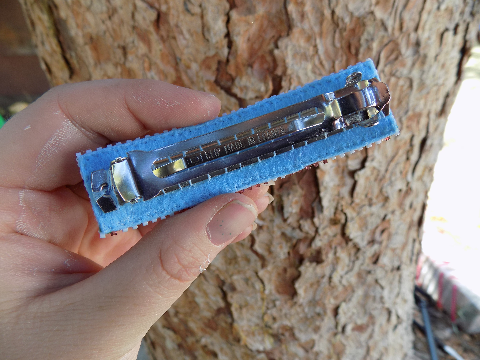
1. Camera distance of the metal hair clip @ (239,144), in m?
0.102 m
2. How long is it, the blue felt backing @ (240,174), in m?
0.080 m
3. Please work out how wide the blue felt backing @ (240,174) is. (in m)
0.019 m
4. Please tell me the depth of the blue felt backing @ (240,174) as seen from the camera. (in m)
0.107 m
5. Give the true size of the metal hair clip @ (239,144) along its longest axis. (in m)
0.077 m
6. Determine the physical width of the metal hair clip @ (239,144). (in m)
0.010 m
